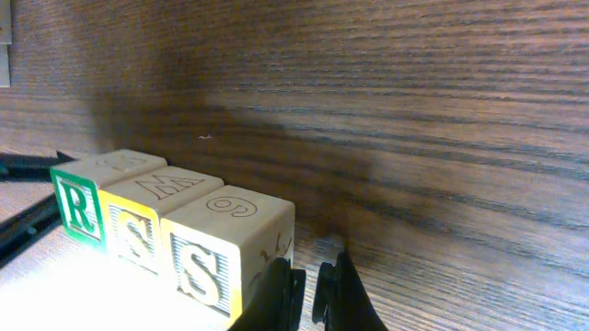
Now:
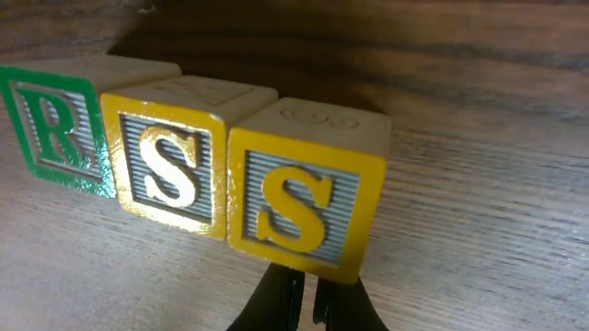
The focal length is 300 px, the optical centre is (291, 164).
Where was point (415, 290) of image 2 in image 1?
out of view
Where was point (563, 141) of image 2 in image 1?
[553, 285]
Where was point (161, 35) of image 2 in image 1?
[213, 153]
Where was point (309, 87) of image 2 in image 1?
[322, 206]
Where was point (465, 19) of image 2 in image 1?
[447, 171]
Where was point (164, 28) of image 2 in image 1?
[216, 149]
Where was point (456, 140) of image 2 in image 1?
[450, 267]
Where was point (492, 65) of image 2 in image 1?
[475, 210]
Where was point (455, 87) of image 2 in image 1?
[444, 223]
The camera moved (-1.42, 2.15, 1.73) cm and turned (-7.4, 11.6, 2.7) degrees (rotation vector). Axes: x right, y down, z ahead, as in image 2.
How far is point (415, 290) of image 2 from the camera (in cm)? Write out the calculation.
Match in image 1: out of view, so can't triangulate
Depth ≈ 9.5 cm
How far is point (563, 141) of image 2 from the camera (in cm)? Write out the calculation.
Match in image 1: (553, 285)
Lens distortion: small
Corrected for the turn = (553, 285) rotated by (7.4, -11.6, -2.7) degrees = (458, 220)
Parallax in x = 458 − 563 = -105 px
Pixels from centre = 458 − 291 = 167 px
Depth = (focal length × move right − pixels from centre × move ahead) ÷ parallax = (300 × (-1.42) − 167 × 1.73) ÷ (-105) = (-426 − 288.91) ÷ (-105) = -714.91 ÷ (-105) = 6.8 cm
